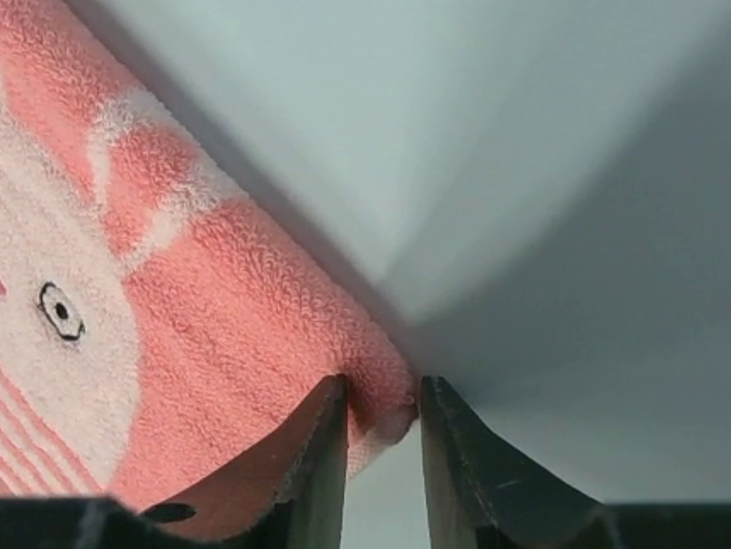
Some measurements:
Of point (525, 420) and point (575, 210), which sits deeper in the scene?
Point (525, 420) lies farther out.
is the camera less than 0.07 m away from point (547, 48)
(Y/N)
N
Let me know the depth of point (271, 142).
0.166 m.
